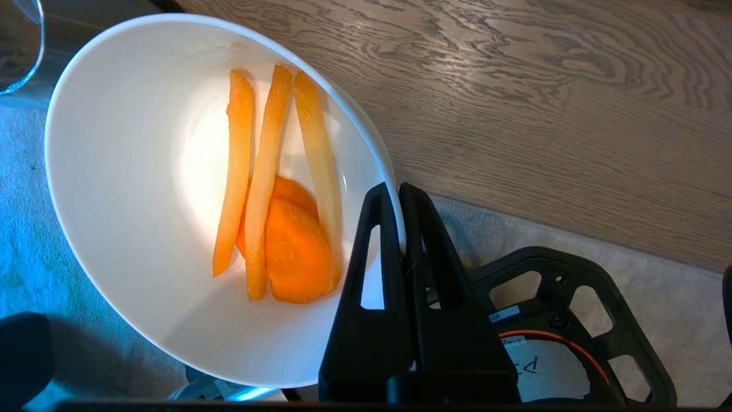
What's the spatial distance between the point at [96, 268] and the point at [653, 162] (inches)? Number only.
32.6
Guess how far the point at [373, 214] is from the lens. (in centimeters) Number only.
10.7
